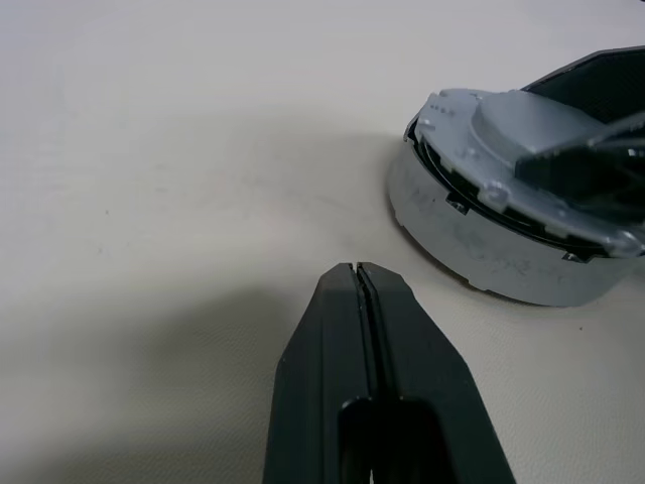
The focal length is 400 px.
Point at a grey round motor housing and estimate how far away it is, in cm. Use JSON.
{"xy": [474, 236], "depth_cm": 11.7}
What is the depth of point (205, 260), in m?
0.115
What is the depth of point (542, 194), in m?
0.110
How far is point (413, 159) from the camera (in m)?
0.127
